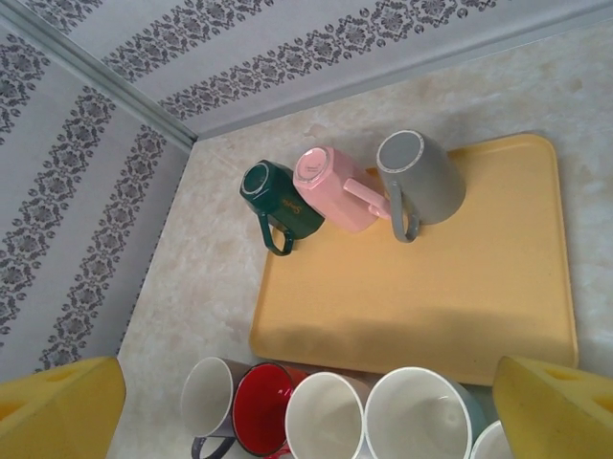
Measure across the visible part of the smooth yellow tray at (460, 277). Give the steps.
True size ≈ 38.1 cm
Edges: (260, 286), (567, 252)
Apparent size = √((567 - 260)² + (286 - 252)²) = 309 px
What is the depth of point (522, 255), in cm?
37.6
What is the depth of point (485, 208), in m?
0.417
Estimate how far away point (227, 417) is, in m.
0.404
